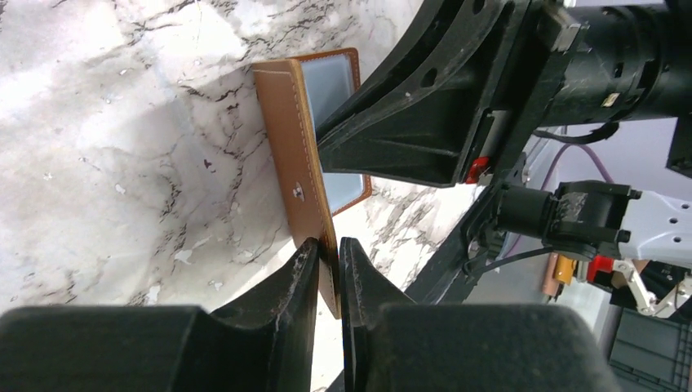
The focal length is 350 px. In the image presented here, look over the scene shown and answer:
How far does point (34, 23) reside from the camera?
0.118 meters

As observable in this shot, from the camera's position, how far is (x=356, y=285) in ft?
0.301

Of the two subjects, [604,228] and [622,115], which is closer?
[622,115]

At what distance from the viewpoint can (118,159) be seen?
0.471 feet

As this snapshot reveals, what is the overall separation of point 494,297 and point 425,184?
1.487ft

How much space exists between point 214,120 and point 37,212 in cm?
7.8

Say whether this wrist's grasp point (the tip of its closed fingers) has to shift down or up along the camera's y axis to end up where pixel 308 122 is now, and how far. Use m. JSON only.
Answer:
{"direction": "up", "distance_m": 0.047}

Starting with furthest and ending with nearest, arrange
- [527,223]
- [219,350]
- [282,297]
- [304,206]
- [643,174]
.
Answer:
[643,174]
[527,223]
[304,206]
[282,297]
[219,350]

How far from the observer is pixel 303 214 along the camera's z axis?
0.170 metres

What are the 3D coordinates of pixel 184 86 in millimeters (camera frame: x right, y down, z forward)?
(-74, -50, 156)

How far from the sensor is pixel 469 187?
1.358 ft

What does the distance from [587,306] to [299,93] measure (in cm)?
290.4

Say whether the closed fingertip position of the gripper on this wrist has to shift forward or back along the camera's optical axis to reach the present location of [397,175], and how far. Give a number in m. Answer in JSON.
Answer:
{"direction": "forward", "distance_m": 0.041}

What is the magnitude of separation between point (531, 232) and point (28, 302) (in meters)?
0.467

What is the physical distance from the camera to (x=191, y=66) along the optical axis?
0.157 m

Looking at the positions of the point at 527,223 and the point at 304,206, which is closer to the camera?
the point at 304,206

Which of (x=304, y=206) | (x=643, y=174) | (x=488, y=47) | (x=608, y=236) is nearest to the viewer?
(x=488, y=47)

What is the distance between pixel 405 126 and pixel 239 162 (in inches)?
3.43

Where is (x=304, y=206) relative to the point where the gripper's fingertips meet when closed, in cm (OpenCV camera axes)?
(-1.3, -1.6, 1.4)

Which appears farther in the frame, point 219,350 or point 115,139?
point 115,139

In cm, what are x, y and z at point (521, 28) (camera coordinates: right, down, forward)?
(6.4, -6.3, 12.9)

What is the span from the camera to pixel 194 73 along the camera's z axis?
0.159 metres

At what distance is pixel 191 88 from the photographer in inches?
6.26

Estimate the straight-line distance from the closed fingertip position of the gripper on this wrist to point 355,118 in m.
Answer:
0.063

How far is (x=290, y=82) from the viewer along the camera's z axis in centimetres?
12.9

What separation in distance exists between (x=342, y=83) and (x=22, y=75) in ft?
0.488

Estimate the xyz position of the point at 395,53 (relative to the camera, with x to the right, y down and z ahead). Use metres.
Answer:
(0.023, -0.074, 0.177)
